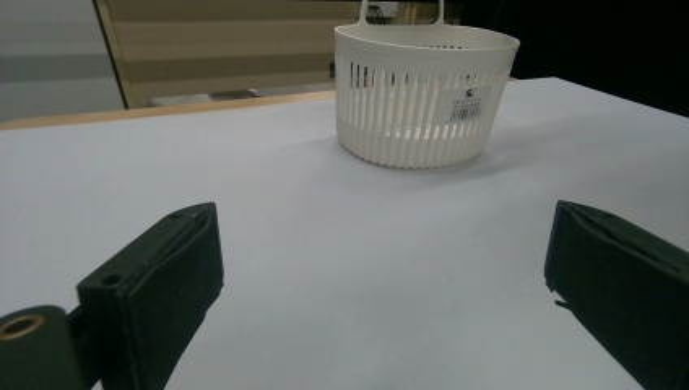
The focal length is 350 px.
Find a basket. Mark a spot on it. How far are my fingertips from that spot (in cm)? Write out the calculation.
Where the fingertips would meet: pixel (375, 218), depth: about 11.4 cm
Basket: pixel (424, 73), depth: about 25.5 cm
Forward = object depth - fingertip depth = 25.5 - 11.4 = 14.1 cm
Right of the fingertips: about 4.8 cm
Down from the fingertips: about -9.5 cm
Total distance = sqrt(forward^2 + right^2 + down^2) = sqrt(14.1^2 + 4.8^2 + (-9.5)^2) = 17.7 cm
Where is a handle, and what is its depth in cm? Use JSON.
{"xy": [441, 20], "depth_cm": 34.9}
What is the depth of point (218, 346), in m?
0.159
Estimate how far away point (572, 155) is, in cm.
34.9
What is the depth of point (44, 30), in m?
1.049
